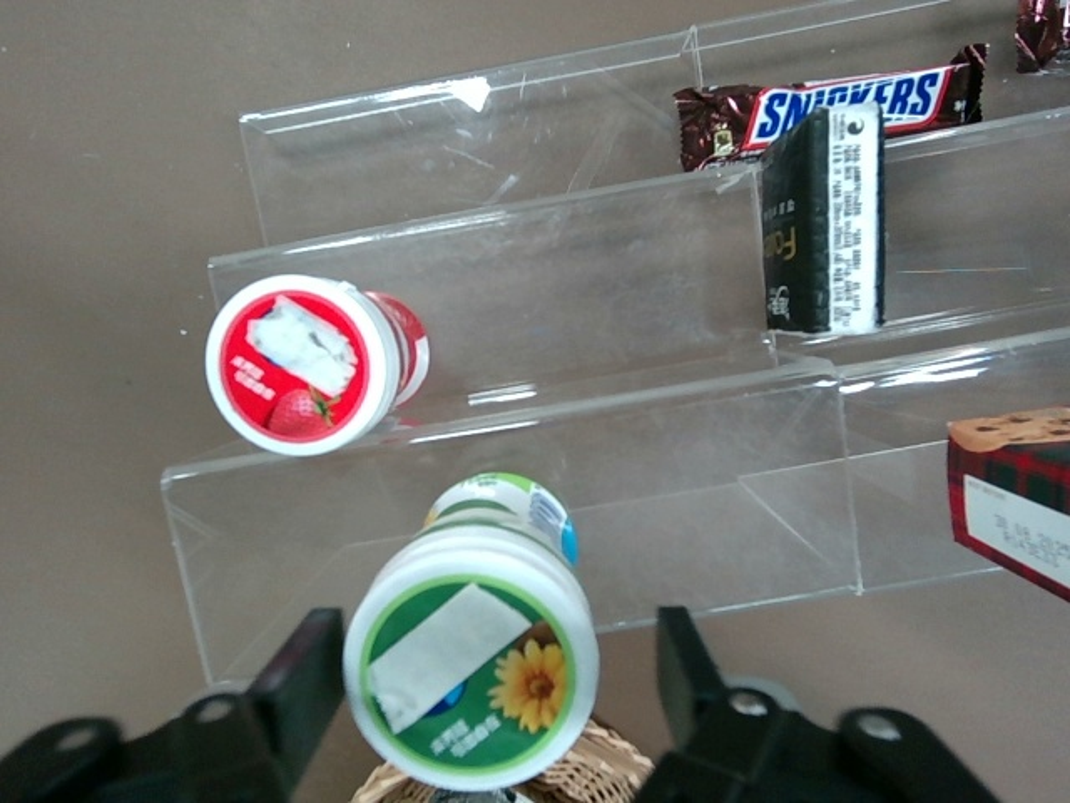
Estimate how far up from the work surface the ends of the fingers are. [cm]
21.2cm
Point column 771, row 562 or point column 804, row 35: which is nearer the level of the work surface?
point column 804, row 35
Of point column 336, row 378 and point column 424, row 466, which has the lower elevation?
point column 424, row 466
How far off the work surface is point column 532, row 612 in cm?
23.4cm
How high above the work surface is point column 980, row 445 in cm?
16.9cm
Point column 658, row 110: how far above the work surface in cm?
0.0cm
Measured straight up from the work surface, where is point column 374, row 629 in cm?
23.4cm
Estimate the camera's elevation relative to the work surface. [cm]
36.0cm
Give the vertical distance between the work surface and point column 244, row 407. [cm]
17.2cm
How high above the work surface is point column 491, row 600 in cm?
23.4cm
